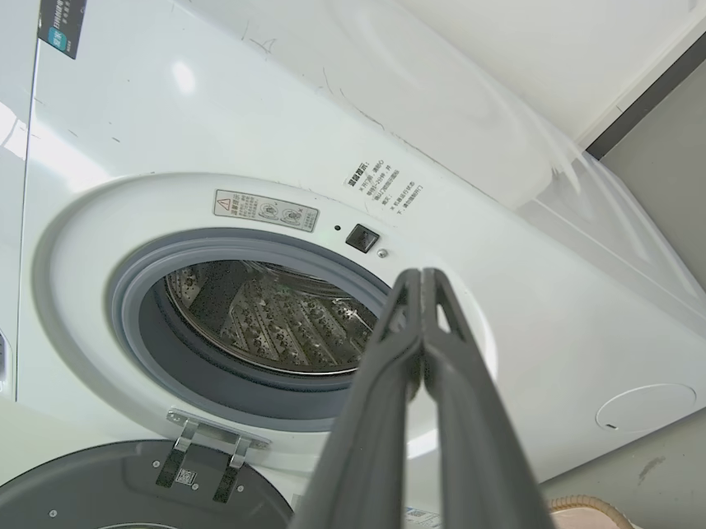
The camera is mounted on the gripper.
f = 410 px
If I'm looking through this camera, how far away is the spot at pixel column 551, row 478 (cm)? approximately 56.4 cm
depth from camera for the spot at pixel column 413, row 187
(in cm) approximately 28.2 cm
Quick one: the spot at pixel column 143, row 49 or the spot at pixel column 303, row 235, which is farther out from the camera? the spot at pixel column 303, row 235
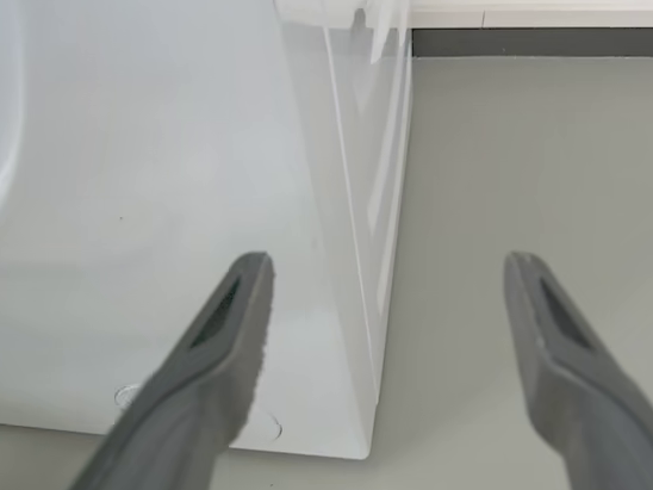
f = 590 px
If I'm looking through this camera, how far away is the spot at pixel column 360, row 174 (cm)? approximately 34.5 cm
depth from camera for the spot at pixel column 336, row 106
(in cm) approximately 26.7 cm
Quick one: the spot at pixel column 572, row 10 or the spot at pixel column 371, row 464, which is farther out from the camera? the spot at pixel column 572, row 10
